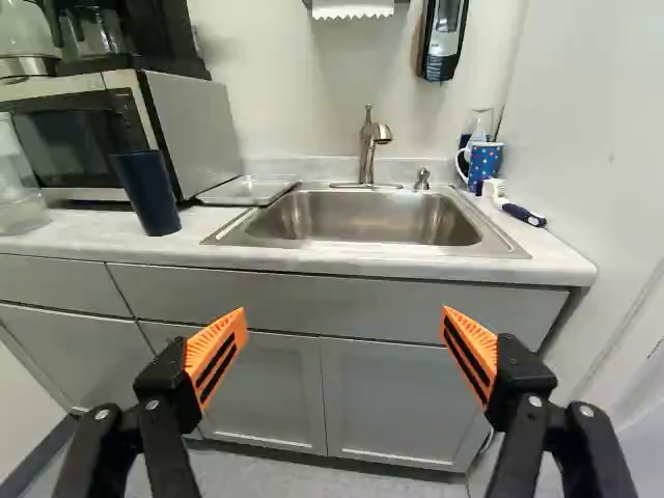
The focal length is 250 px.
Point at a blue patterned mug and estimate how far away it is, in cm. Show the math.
Pixel: (485, 155)
Endpoints: (469, 146), (494, 176)
Size in the image = √((494 − 469)² + (176 − 146)²) = 39 px
Physical size ≈ 11.5 cm
Depth = focal length × physical size / size in the image = 250 × 11.5 / 39 = 73.7 cm
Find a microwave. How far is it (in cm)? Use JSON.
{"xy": [77, 119], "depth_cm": 54.6}
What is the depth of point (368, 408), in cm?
58.9
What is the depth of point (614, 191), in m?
0.352
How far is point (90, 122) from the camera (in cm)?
54.5
